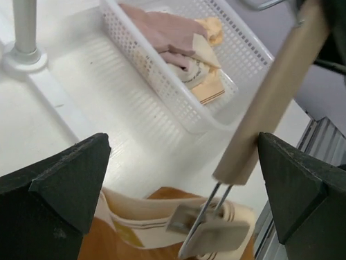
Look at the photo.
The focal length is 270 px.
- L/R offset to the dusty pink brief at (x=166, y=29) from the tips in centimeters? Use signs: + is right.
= -4.8
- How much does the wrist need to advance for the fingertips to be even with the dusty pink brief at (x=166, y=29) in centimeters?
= 38.6
